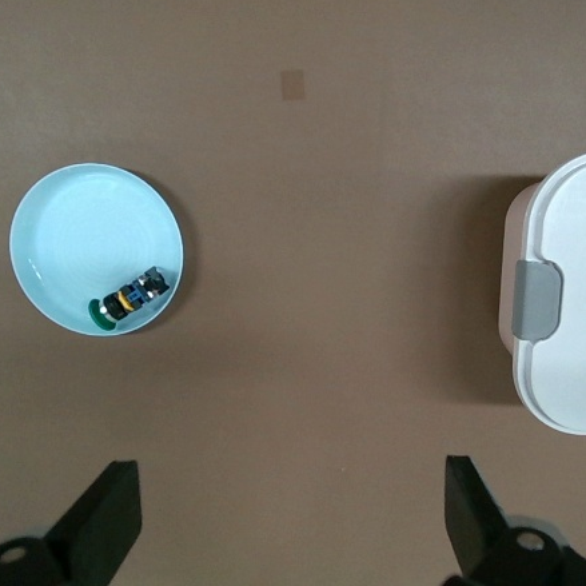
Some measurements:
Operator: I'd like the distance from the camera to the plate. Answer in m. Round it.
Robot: Somewhere near 0.56 m.
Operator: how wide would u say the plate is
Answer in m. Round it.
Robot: 0.19 m wide.
